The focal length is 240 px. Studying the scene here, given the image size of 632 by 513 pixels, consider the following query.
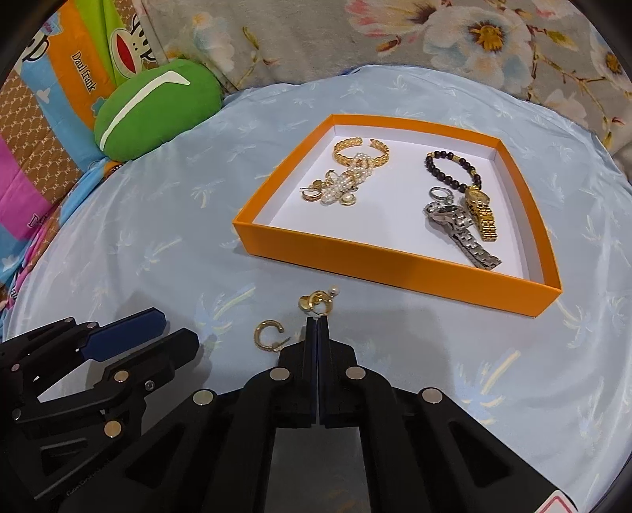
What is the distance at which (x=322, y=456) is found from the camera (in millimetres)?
88

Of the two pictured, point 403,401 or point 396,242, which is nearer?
point 403,401

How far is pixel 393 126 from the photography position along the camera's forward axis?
0.789 ft

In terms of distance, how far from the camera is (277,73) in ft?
1.393

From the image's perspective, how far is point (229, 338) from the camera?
5.24 inches

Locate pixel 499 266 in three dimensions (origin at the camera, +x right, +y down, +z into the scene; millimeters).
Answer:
(126, 1, 135)

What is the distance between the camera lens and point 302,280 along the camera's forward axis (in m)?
0.152

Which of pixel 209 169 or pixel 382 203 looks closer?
pixel 382 203

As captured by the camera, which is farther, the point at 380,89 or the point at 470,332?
the point at 380,89

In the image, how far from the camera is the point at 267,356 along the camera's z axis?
124 millimetres

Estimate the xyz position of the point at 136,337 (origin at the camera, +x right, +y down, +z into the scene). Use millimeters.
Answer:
(-108, 43, 112)

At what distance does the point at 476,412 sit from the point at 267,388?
10.3 centimetres

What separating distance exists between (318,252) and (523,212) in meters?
0.172

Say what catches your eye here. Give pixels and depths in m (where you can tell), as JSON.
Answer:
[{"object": "gold pearl-tipped earring", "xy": [316, 302], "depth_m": 0.141}, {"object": "gold chain bangle", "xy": [362, 152]}, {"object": "rounded cushion", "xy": [156, 108], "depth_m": 0.385}, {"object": "shallow orange box", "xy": [395, 268], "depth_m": 0.125}, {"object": "dark bead bracelet", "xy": [450, 169]}, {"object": "gold C-shaped hoop earring", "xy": [268, 335]}]

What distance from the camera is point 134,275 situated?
0.178 metres

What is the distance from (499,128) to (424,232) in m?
0.270

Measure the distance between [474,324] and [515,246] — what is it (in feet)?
0.273

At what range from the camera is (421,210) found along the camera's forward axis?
0.584 ft
